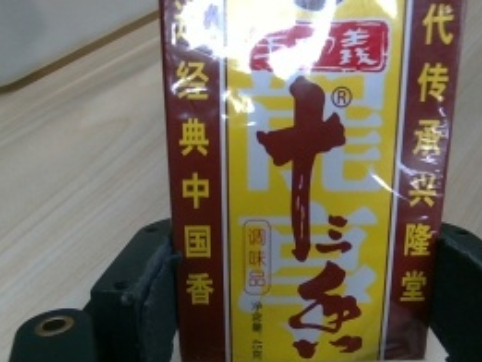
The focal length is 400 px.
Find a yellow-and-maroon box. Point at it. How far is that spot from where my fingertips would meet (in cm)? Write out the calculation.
Where the fingertips would meet: at (302, 244), depth: about 11.2 cm
Yellow-and-maroon box: at (311, 82), depth: about 7.6 cm
Ahead = object depth - fingertip depth = 7.6 - 11.2 = -3.6 cm
Right of the fingertips: about -0.2 cm
Down from the fingertips: about -3.3 cm
Distance = sqrt(ahead^2 + right^2 + down^2) = sqrt((-3.6)^2 + (-0.2)^2 + (-3.3)^2) = 4.9 cm
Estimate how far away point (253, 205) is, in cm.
8.0
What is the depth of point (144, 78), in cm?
19.7
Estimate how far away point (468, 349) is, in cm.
7.6
